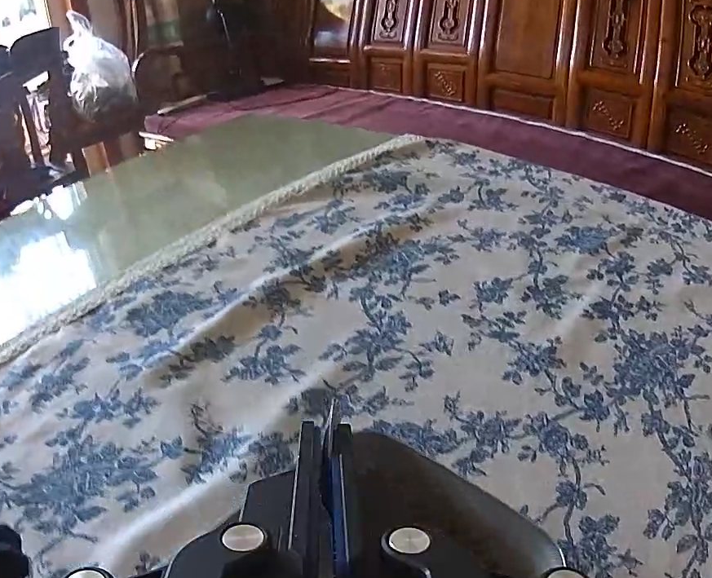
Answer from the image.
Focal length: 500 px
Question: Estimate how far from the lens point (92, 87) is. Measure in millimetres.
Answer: 1541 mm

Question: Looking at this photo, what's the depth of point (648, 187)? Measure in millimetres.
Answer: 805 mm

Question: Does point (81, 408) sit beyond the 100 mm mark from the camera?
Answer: yes

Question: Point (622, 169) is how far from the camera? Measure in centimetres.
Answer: 88 cm

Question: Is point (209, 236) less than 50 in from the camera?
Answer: yes

